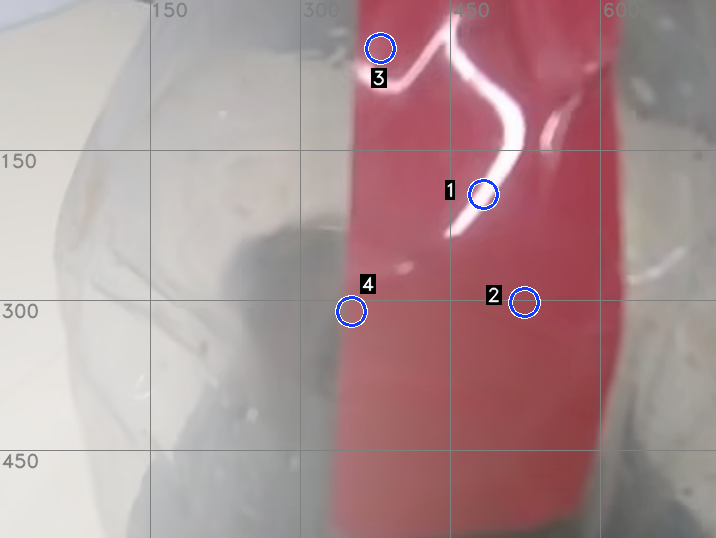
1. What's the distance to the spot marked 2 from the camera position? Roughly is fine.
roughly 6 cm
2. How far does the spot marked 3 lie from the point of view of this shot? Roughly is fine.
roughly 6 cm
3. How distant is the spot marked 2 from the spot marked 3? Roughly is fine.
roughly 2 cm
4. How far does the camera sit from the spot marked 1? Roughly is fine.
roughly 6 cm
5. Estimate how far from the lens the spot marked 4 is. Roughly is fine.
roughly 6 cm
